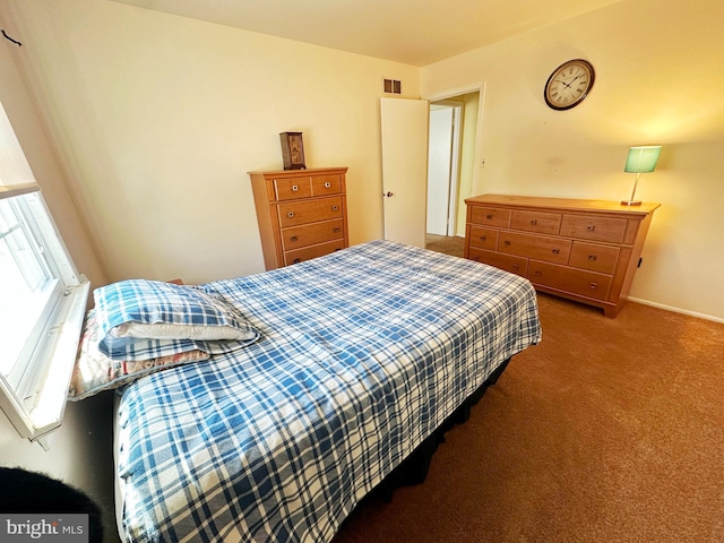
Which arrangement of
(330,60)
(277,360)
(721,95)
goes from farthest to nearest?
1. (330,60)
2. (721,95)
3. (277,360)

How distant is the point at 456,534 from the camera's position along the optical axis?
3.71 feet

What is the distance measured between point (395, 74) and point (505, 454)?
3.90 m

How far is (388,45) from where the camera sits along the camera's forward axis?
9.70 feet

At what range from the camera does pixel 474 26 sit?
8.53ft

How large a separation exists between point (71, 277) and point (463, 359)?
2.07m

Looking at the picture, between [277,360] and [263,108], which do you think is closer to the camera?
[277,360]

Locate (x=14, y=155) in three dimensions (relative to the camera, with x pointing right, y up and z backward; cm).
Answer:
(-164, 55, -137)

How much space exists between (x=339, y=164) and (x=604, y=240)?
263 cm

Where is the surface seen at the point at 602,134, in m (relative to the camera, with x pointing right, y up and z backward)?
(2.13, 1.22, -2.58)

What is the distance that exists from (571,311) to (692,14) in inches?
89.3

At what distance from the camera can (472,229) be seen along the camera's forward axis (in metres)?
3.16

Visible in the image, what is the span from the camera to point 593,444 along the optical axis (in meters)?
1.44

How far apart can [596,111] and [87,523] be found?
3.88 m

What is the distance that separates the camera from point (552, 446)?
4.71ft

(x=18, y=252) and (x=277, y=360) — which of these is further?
(x=18, y=252)

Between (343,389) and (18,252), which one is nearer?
(343,389)

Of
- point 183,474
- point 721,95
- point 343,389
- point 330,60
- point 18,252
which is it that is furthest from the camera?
point 330,60

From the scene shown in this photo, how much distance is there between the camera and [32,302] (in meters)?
1.20

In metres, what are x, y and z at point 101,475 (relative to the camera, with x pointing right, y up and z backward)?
(-0.83, -0.65, -0.93)

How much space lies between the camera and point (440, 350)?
1131mm

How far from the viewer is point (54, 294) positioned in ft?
4.40

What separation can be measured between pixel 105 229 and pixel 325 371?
91.6 inches
